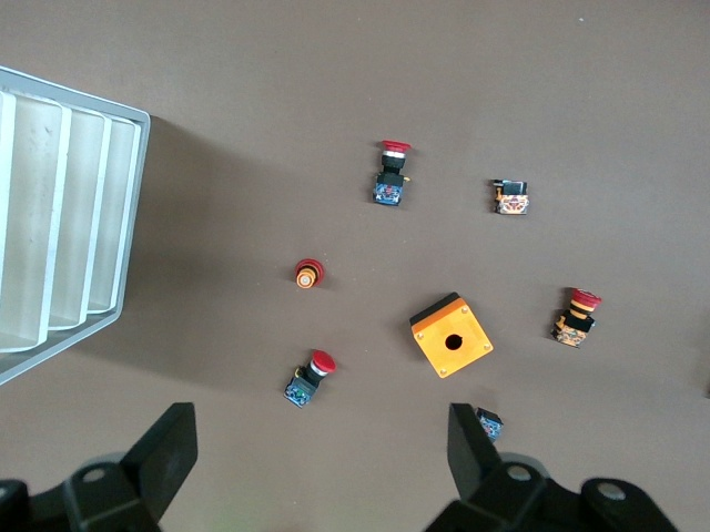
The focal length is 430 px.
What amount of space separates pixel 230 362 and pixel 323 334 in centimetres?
14.3

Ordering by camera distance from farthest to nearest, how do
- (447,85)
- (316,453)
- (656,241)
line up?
(316,453) → (656,241) → (447,85)

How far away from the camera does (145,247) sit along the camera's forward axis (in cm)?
58.7

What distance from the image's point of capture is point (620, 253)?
579mm

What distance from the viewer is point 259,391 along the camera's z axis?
63.0 centimetres

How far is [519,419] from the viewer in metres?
0.63

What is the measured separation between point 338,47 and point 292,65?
0.06m

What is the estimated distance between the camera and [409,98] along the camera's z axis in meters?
0.54

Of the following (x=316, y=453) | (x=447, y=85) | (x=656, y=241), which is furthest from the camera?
(x=316, y=453)

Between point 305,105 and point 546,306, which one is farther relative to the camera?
point 546,306

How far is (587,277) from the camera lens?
0.59 metres

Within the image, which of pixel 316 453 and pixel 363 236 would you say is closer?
pixel 363 236

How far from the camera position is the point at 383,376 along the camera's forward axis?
2.039 ft

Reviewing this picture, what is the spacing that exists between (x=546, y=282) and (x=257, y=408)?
451 mm

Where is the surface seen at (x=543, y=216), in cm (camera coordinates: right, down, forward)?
(24.6, -7.2, 57.0)

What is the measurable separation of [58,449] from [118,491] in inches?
28.40

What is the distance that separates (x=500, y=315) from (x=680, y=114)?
0.34 metres

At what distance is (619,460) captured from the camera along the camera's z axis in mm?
645

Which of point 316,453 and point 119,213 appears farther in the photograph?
point 316,453

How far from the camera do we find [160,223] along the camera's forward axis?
58.0 centimetres

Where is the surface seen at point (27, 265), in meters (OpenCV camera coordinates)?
(-0.329, -0.006, 0.424)

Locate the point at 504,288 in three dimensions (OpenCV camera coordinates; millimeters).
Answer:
(201, 24, 591)

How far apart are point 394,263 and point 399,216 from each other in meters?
0.06
